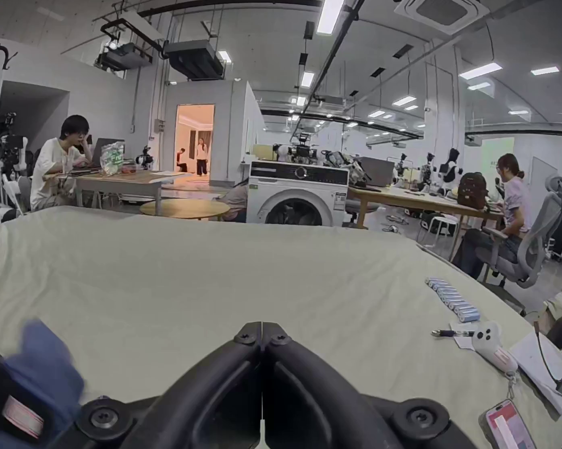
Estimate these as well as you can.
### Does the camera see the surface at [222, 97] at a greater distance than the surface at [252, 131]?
no

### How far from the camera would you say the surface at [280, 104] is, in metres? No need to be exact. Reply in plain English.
Close to 7.6 m.

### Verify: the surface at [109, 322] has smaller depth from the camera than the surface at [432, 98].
yes

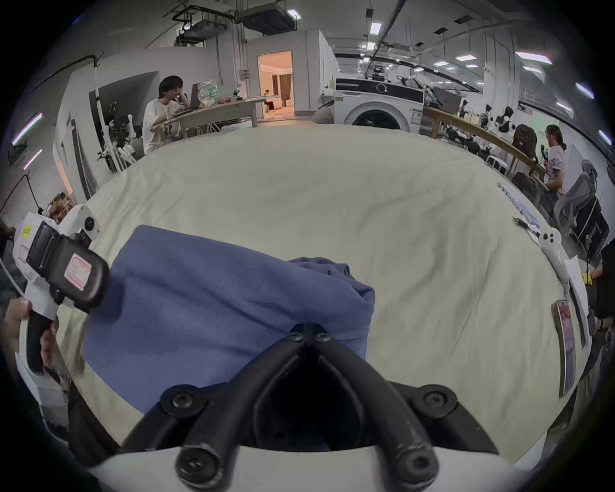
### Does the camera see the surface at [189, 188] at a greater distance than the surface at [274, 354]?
yes

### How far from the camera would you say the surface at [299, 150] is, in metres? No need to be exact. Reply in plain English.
Close to 0.4 m.

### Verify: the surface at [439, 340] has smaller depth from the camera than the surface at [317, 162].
yes

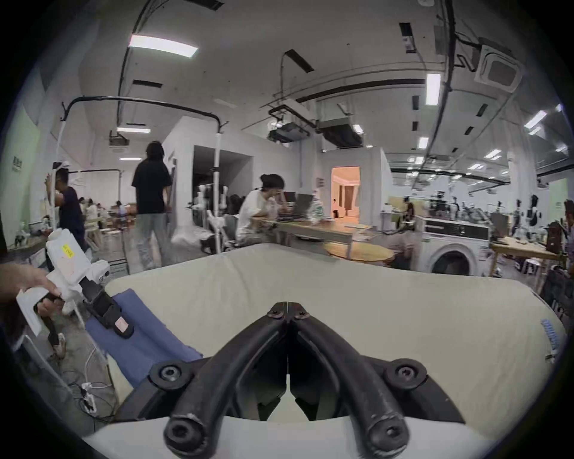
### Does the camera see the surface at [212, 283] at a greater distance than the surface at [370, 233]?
no

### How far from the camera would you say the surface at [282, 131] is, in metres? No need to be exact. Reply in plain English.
Close to 5.1 m.

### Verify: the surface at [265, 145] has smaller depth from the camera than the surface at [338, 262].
no

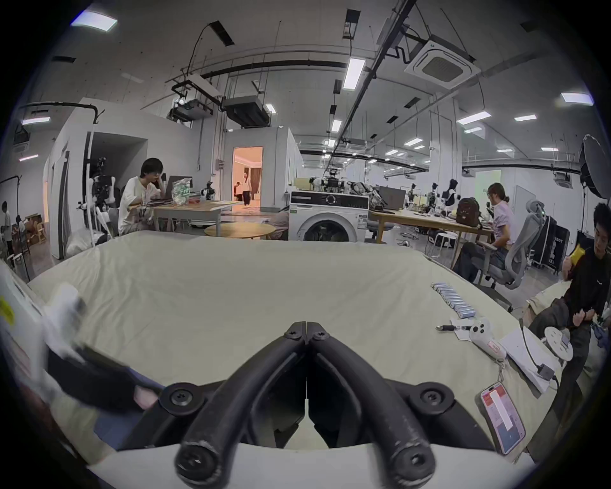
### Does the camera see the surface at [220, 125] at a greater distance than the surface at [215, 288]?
yes

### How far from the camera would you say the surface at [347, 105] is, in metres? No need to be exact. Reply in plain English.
Close to 6.2 m.

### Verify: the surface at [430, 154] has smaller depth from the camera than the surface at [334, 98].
yes

